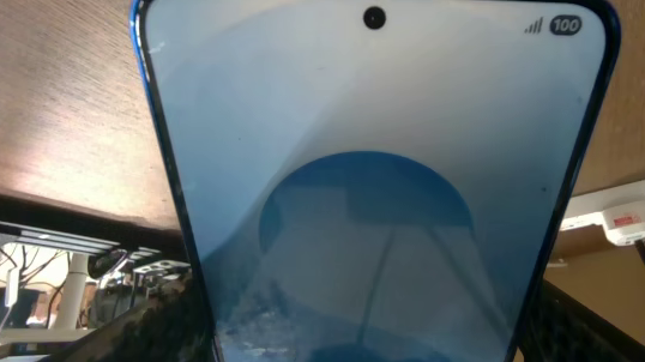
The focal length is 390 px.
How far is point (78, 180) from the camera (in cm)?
31.0
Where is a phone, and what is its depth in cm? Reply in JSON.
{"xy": [374, 106], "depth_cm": 6.4}
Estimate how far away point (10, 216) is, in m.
0.338
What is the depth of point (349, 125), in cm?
6.5
